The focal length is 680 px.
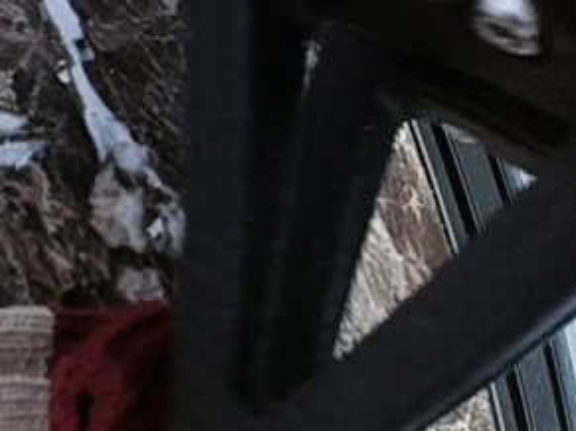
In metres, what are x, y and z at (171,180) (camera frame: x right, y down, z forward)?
(-0.021, -0.006, 0.120)

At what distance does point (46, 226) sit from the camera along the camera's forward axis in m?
0.100

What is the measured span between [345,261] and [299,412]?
0.91 inches

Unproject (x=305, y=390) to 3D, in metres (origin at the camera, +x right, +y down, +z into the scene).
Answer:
(0.002, 0.019, 0.074)

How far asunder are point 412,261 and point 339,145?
8.7 centimetres

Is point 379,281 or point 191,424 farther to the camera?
point 379,281

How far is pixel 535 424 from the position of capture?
19.0 centimetres

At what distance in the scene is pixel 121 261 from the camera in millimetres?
107

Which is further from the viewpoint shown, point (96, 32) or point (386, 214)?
point (386, 214)

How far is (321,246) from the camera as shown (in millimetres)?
88

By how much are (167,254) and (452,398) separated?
0.062 m

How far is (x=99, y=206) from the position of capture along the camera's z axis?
0.108m

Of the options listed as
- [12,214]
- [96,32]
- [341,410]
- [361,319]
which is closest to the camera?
[341,410]

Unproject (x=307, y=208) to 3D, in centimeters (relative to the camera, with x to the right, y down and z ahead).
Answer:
(0.2, -0.1, 8.6)

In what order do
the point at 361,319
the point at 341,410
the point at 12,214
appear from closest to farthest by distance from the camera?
the point at 341,410, the point at 12,214, the point at 361,319

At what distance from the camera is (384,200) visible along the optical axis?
0.538 feet

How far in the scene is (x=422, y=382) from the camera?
0.067m

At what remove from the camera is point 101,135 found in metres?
0.112

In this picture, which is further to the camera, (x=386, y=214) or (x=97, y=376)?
(x=386, y=214)

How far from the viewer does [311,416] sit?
2.89 inches

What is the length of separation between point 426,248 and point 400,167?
21mm

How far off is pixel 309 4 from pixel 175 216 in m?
0.055

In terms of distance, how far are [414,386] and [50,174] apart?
0.066 m
